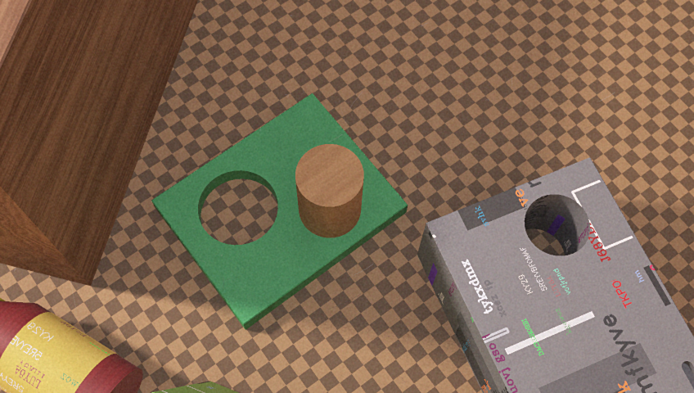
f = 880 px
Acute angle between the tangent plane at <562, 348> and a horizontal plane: 0°
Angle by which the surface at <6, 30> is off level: 0°
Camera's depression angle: 68°
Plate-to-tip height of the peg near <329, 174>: 4.8 cm
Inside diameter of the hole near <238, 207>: 4.6 cm
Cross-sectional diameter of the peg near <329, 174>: 3.6 cm
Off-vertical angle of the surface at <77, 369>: 77°
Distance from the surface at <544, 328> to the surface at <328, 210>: 12.5 cm
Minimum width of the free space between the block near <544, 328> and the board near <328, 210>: 2.4 cm
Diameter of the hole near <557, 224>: 3.5 cm
